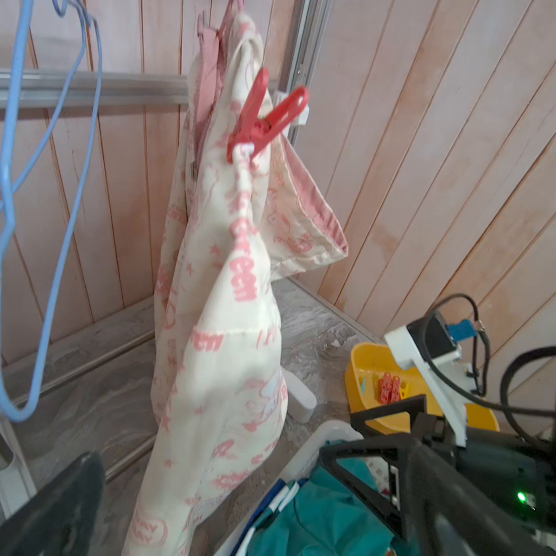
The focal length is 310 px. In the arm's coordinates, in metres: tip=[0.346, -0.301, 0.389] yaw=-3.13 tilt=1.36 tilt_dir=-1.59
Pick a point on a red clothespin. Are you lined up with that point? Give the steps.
Red clothespin: at (264, 121)
Going straight down, the gripper lands: below the picture
Gap right in the picture ≈ -0.004 m
Gap up in the picture ≈ 0.145 m
Picture right, in the arm's axes = (cos(yaw), sin(yaw)) = (cos(-3.13), sin(-3.13)) = (-1.000, -0.012)
Picture up, in the arm's axes = (-sin(yaw), cos(yaw)) = (0.012, -1.000)
Move = gap right * picture right + gap up * picture up = -0.004 * (-1.000, -0.012) + 0.145 * (0.012, -1.000) = (0.006, -0.145) m
Goal = tip + move = (0.346, -0.301) + (0.006, -0.145) = (0.352, -0.446) m
Length of the move = sqrt(0.006^2 + (-0.145)^2) = 0.145 m
Lined up (within 0.02 m)? 0.145 >= 0.02, so no
